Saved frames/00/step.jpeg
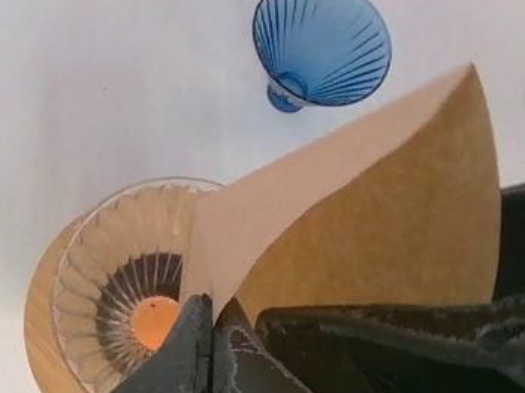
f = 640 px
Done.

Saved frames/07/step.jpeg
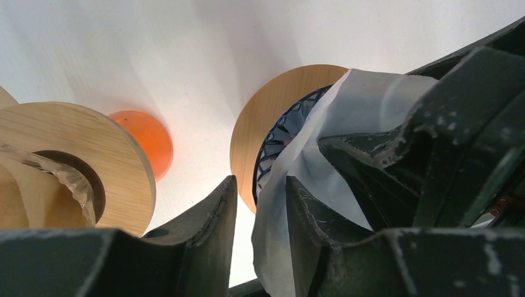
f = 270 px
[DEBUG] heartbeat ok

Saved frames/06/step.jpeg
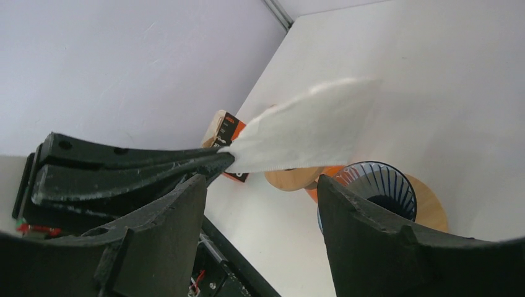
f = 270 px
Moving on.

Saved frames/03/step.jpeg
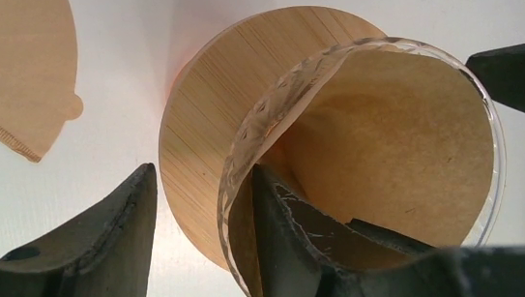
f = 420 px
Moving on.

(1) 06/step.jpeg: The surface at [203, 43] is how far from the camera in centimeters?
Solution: 81.9 cm
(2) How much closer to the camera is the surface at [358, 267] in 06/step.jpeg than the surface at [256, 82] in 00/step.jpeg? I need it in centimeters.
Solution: 41.4 cm
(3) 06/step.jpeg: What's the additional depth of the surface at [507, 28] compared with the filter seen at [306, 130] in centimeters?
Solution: 24.5 cm
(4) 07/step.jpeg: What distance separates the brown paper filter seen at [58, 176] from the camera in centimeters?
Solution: 12.1 cm
